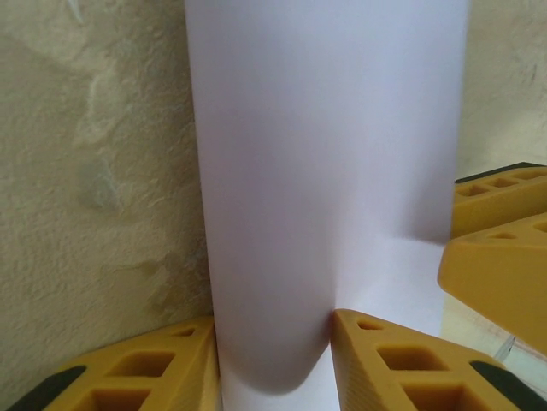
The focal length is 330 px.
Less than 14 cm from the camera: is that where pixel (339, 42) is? Yes
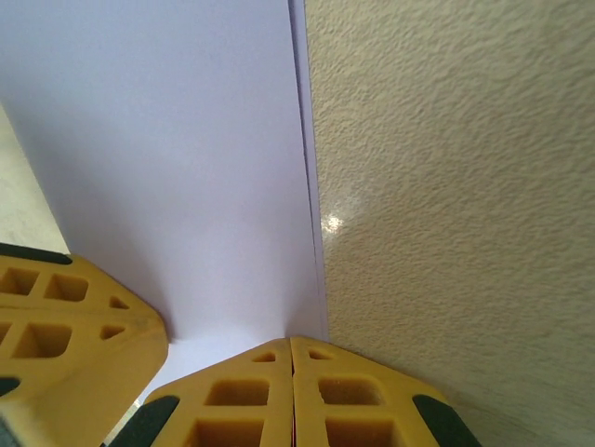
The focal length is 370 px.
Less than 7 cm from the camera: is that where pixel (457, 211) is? Yes
